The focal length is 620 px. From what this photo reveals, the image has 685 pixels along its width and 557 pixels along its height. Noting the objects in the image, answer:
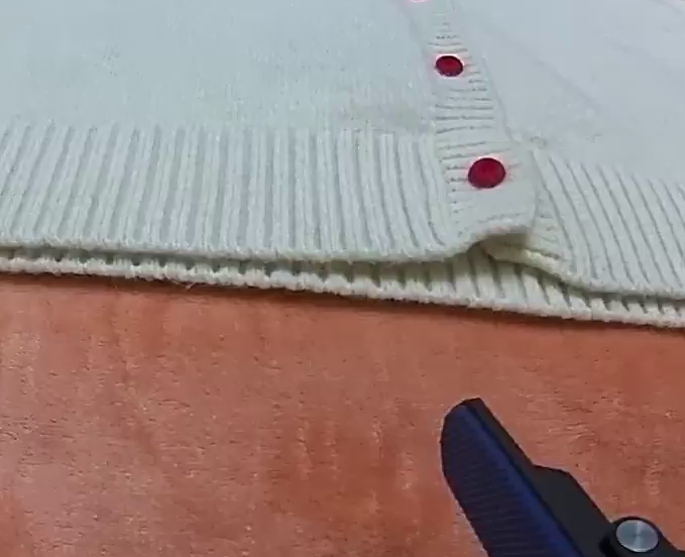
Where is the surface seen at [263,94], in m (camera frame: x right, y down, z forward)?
(-0.027, -0.066, 0.215)

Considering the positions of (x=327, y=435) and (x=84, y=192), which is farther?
(x=84, y=192)

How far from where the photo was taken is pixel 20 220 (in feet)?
0.523

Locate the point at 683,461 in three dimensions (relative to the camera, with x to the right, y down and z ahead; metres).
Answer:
(0.101, 0.053, 0.154)

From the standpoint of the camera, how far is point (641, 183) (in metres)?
0.215

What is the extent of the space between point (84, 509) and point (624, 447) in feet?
0.455

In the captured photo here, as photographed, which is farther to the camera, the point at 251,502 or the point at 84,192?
the point at 84,192

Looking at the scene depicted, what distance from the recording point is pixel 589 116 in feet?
0.786

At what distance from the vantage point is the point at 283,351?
158 mm

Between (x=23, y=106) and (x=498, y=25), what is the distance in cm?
22.2

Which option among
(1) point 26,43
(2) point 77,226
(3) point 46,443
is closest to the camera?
(3) point 46,443

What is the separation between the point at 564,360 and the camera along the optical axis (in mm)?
170

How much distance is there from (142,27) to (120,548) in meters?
0.209

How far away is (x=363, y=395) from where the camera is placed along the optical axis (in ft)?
0.503

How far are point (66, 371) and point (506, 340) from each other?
0.390 feet

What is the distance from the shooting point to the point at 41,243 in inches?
6.15

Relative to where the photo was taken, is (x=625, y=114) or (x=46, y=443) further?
(x=625, y=114)

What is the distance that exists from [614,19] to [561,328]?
237 millimetres

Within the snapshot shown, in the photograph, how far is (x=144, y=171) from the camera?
181 millimetres

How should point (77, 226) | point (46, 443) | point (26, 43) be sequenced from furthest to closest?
1. point (26, 43)
2. point (77, 226)
3. point (46, 443)

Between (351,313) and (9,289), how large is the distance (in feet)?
0.312

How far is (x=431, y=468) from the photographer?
0.145 metres

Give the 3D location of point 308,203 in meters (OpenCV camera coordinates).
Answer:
(-0.010, -0.022, 0.180)
